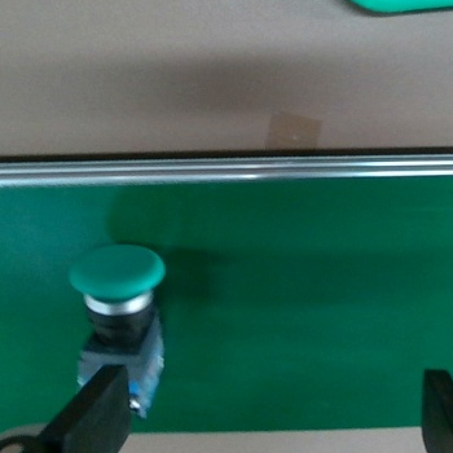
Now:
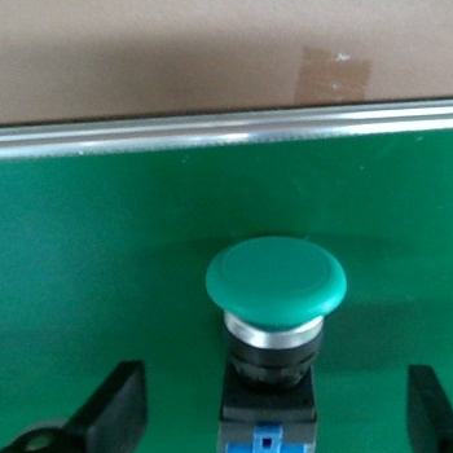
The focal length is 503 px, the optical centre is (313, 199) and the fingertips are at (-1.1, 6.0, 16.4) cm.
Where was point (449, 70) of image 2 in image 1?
[380, 129]
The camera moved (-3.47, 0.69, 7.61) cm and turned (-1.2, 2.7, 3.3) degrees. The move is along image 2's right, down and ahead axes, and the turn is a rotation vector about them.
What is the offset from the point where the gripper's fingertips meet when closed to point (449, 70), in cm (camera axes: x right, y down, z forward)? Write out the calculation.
Match in image 1: (380, 129)
Lens distortion: small
Corrected for the turn = (380, 129) rotated by (1.2, -2.7, -3.3) degrees = (352, 116)
Disparity in x = 352 - 449 = -97 px
Pixels from centre = 352 - 313 = 39 px
Depth = (focal length * move right - pixels from centre * move ahead) / disparity = (503 * (-3.47) - 39 * 7.61) / (-97) = (-1745.41 - 296.79) / (-97) = -2042.2 / (-97) = 21.1 cm
Right of the camera = (x - centre x) * depth / focal length = (449 - 313) * 21.1 / 503 = 5.7 cm
Down from the camera = (y - centre y) * depth / focal length = (70 - 199) * 21.1 / 503 = -5.4 cm
Offset = (right, down, depth) - fingertips = (5.7, -5.4, 21.1) - (-1.1, 6.0, 16.4) = (6.8, -11.4, 4.7) cm
Between the fingers? no
